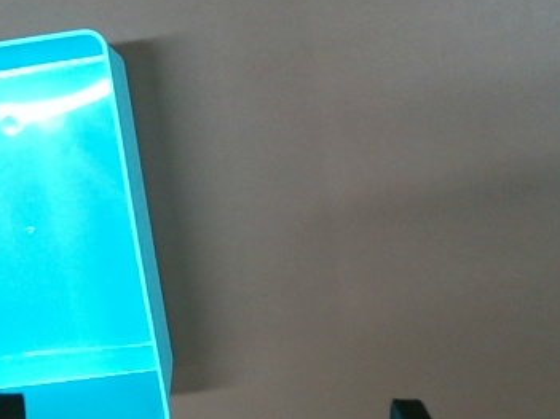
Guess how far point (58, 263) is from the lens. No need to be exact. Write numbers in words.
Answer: Fifty-seven centimetres
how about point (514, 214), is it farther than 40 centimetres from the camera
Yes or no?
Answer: Yes
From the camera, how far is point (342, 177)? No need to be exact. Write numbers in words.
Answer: Fifty-six centimetres
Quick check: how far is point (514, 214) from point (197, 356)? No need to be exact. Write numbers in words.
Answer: Thirty-two centimetres
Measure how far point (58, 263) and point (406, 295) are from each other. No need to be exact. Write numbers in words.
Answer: Thirty-three centimetres
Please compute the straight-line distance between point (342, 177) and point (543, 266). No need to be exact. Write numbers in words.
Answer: Twenty-one centimetres
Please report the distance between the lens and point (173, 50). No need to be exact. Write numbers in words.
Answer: Fifty-four centimetres
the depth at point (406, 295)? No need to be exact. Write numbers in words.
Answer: Fifty-nine centimetres
